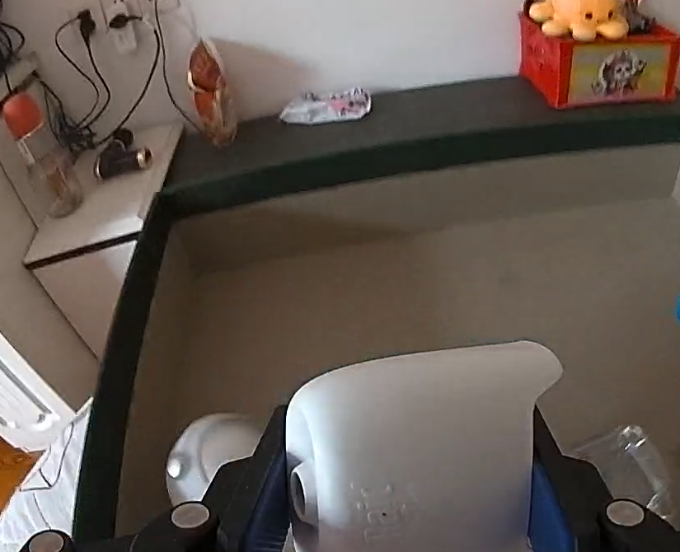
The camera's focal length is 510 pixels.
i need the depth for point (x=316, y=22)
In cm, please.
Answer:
I'd estimate 99 cm.
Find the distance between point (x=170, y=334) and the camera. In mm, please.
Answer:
212 mm, roughly.
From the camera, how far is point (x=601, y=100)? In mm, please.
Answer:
It's 933 mm away.
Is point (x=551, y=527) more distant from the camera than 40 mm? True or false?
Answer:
true
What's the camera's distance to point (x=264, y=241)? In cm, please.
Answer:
25 cm, roughly.
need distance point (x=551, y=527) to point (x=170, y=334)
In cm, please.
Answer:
It comes to 18 cm.
